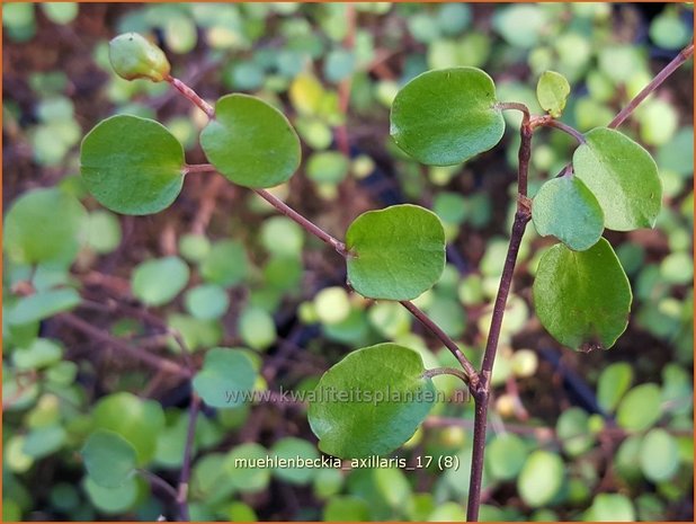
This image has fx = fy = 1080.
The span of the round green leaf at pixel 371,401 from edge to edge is 0.8 centimetres.
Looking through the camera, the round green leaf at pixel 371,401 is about 8.5 centimetres away.
